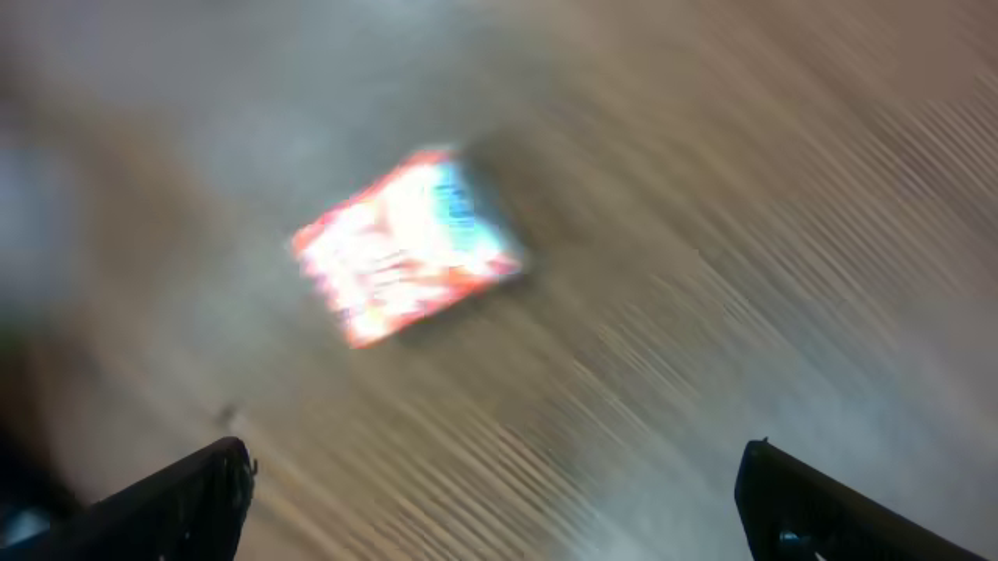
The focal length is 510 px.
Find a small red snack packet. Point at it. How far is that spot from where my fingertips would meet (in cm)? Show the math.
Where the fingertips would meet: pixel (493, 464), depth ≈ 9.5 cm
Small red snack packet: pixel (410, 248), depth ≈ 17.5 cm
Forward = object depth − fingertip depth = 17.5 − 9.5 = 8.0 cm
Right of the fingertips ≈ -2.9 cm
Down from the fingertips ≈ -4.5 cm
Straight-line distance = √(forward² + right² + down²) = √(8.0² + (-2.9)² + (-4.5)²) = 9.6 cm
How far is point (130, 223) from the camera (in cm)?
23.5
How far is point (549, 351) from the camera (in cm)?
21.4
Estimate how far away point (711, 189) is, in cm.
18.7
